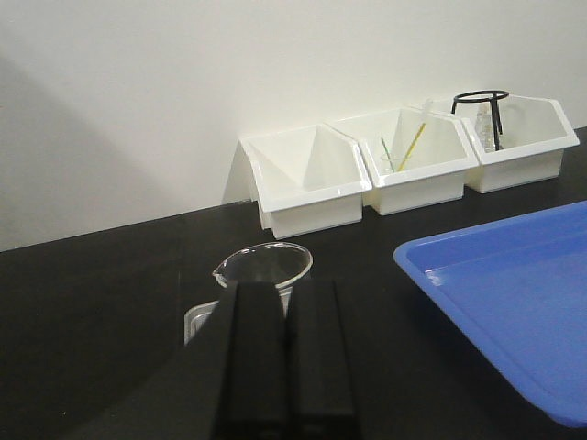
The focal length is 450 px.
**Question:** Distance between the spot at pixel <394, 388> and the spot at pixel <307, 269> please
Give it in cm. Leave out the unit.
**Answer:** 26.4

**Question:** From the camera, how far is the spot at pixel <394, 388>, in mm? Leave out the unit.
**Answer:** 78

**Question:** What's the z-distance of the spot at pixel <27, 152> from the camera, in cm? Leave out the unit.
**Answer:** 73.8

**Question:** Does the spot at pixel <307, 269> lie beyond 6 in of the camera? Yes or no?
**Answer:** Yes

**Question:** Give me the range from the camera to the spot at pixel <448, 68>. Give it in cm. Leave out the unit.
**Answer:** 83.3

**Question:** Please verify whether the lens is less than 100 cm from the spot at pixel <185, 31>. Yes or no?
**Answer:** Yes

